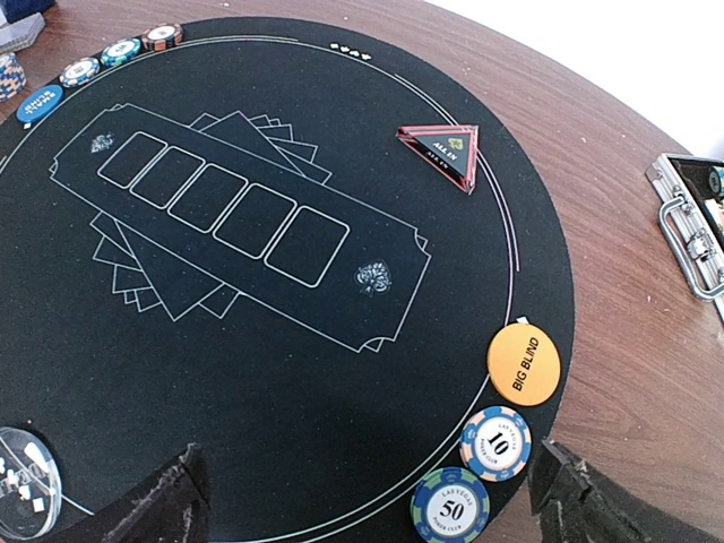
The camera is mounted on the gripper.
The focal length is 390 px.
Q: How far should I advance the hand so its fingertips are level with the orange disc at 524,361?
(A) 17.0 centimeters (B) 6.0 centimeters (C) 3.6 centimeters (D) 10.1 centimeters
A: (D)
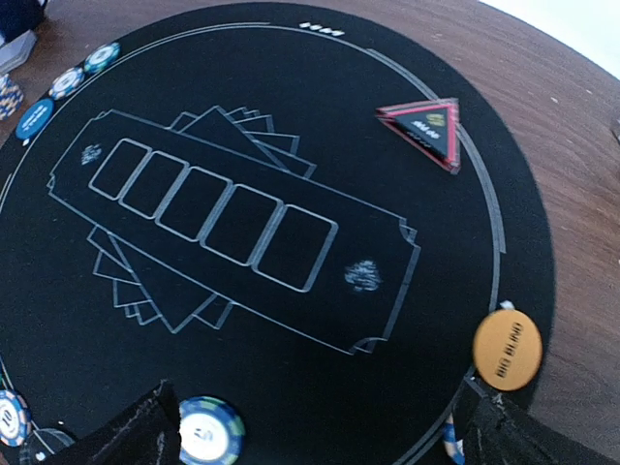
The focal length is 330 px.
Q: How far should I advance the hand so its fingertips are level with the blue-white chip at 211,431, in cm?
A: 2.5 centimeters
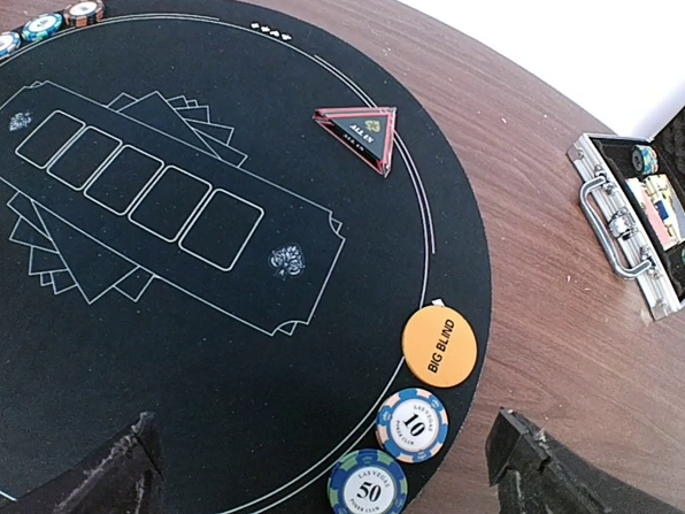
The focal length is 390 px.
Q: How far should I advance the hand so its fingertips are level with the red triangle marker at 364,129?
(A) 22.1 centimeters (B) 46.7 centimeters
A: (A)
